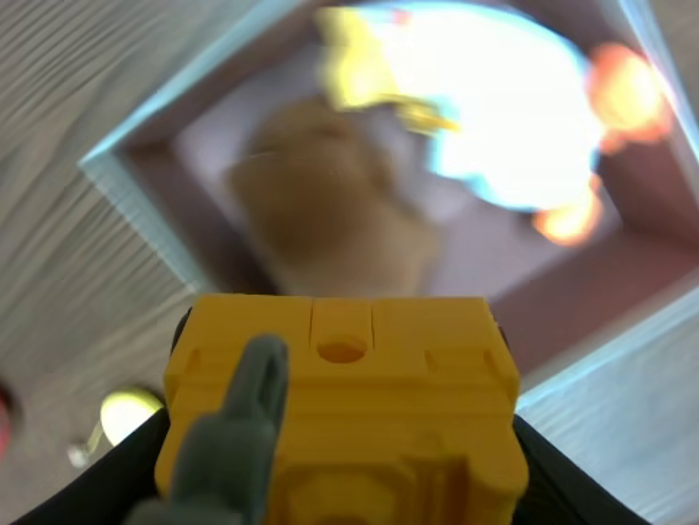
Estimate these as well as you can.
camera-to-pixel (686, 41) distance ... 251 millimeters
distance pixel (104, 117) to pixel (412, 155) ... 171 millimeters
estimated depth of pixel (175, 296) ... 291 millimeters
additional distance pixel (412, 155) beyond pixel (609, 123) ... 78 millimeters
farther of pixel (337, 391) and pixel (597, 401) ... Pixel (597, 401)
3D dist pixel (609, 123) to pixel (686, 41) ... 117 millimeters
